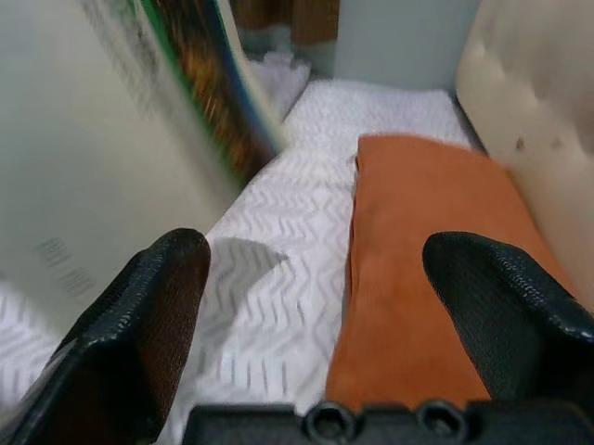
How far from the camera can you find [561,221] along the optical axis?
17.22 inches

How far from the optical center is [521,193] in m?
0.540

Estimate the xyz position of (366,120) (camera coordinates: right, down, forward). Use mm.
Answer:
(154, -226, 849)

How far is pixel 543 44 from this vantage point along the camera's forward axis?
1.863ft

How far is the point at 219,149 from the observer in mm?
322

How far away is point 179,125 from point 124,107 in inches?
1.84

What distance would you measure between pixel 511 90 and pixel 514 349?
71.1cm

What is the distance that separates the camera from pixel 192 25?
0.282m

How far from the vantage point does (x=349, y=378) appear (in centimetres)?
28.3

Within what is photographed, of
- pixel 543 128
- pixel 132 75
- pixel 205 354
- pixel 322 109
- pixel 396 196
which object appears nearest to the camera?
pixel 132 75

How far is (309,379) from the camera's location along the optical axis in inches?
14.13

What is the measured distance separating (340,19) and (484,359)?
1.045m

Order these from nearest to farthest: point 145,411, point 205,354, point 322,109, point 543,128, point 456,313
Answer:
1. point 145,411
2. point 456,313
3. point 205,354
4. point 543,128
5. point 322,109

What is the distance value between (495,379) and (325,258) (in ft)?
1.340

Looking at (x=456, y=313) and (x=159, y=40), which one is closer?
(x=456, y=313)

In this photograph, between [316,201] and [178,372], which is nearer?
[178,372]

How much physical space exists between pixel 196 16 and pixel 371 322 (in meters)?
0.277

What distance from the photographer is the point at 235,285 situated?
43.8 centimetres

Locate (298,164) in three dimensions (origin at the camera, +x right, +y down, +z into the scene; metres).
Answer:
(0.001, -0.099, 0.671)

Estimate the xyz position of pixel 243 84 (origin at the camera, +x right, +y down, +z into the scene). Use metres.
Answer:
(-0.048, -0.121, 0.335)

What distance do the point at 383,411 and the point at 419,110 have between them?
3.082 ft

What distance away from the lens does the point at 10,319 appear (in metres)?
0.383
